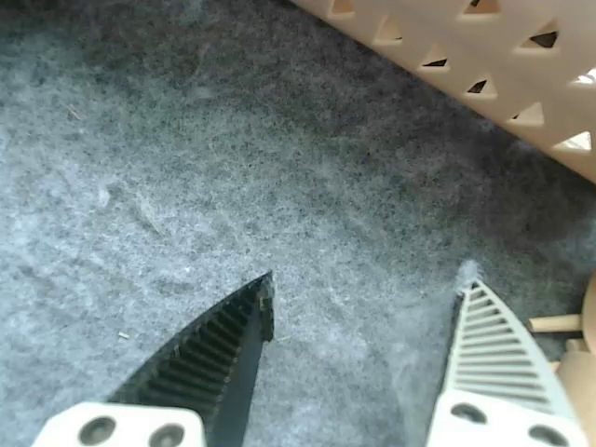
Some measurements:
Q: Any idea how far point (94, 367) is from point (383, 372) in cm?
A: About 9.0 cm.
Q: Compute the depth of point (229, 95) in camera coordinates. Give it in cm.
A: About 14.1 cm.
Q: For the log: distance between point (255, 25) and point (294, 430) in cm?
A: About 13.4 cm.
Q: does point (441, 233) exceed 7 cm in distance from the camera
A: Yes.
